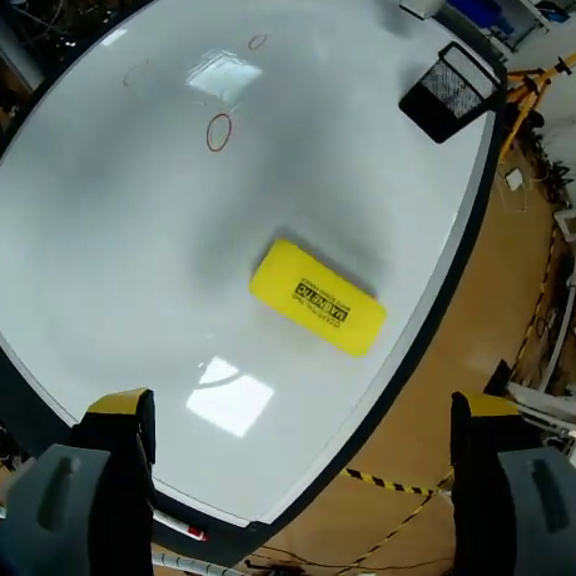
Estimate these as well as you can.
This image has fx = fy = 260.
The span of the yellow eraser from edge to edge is 0.046 metres.
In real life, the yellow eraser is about 0.108 metres long.
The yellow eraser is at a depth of 0.198 metres.
